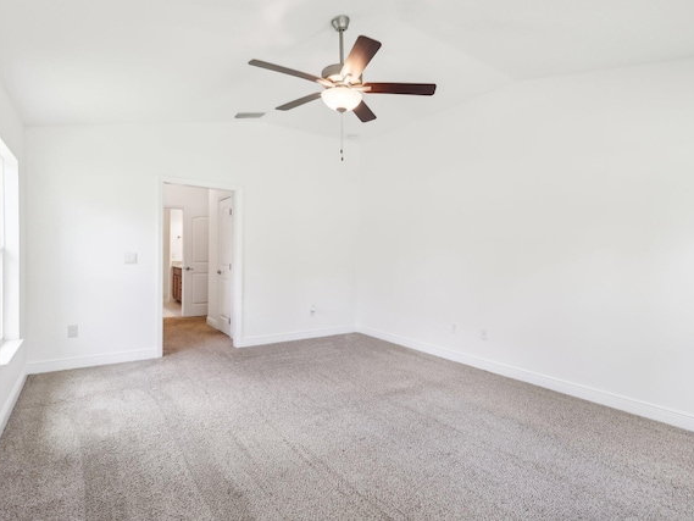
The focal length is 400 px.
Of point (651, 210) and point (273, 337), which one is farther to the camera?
point (273, 337)

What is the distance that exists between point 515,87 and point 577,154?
0.97 metres

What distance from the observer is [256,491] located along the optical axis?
2154 millimetres

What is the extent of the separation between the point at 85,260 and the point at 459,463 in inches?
160

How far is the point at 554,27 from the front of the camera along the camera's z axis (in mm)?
2703

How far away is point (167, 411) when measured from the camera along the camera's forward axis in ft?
10.4

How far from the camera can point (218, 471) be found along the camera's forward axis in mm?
2339

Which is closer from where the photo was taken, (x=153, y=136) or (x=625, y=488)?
(x=625, y=488)

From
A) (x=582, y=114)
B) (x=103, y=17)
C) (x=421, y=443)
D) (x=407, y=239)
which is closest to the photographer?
(x=103, y=17)

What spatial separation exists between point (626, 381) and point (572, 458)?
117 cm

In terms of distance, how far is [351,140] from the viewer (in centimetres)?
596

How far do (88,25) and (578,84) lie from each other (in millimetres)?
3680

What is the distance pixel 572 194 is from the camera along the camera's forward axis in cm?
355

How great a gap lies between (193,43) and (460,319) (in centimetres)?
364

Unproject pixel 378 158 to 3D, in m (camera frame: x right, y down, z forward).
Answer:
(0.46, -1.46, 5.68)

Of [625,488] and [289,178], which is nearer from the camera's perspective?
[625,488]

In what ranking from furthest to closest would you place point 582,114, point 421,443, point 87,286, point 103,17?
point 87,286 > point 582,114 > point 421,443 > point 103,17

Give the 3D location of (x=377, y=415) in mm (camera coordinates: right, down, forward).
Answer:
(241, 1207, 3116)

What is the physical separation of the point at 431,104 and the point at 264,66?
2.58 m

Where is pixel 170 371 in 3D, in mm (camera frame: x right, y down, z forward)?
(-1813, 1140, 4167)

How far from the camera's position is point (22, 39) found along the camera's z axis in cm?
230

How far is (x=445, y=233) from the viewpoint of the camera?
4.70 meters

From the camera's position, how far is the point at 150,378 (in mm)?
3929
